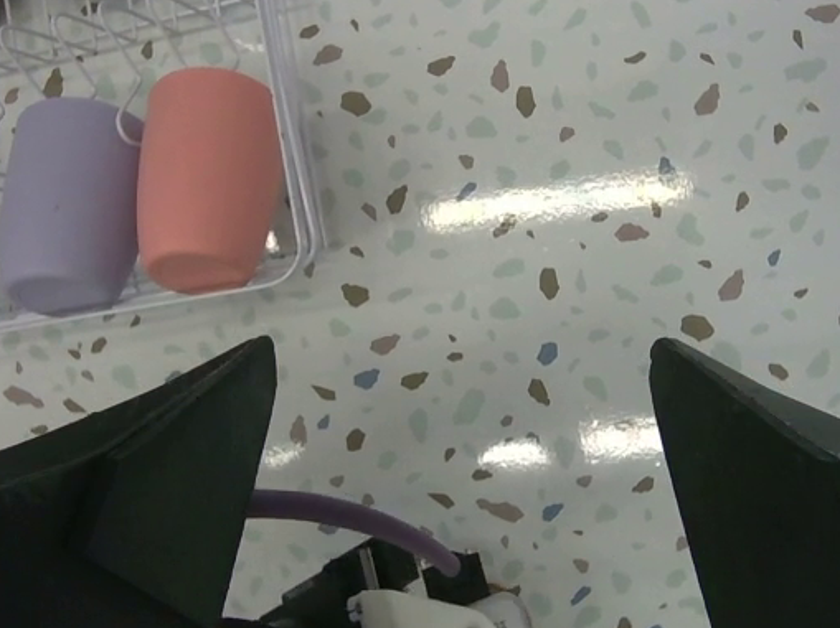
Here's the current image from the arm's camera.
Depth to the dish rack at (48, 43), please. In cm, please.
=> approx. 45.3 centimeters
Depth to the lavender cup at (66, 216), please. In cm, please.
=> approx. 32.8 centimeters
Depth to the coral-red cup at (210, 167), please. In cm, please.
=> approx. 32.2 centimeters
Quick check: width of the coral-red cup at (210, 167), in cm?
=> approx. 7.1 centimeters
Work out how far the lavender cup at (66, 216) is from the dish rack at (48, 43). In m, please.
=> approx. 0.205 meters
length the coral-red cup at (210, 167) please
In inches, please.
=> approx. 4.6 inches
